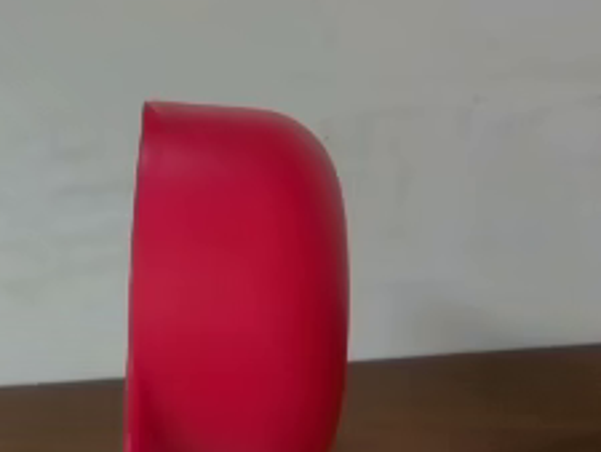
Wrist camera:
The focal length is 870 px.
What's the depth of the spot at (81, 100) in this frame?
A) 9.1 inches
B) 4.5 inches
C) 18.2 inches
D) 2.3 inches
C
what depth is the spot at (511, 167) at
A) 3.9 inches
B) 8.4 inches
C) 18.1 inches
C
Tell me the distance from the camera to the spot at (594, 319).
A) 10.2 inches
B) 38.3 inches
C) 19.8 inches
C
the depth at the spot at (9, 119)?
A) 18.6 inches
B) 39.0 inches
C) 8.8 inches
A
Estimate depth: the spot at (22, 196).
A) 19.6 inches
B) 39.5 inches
A
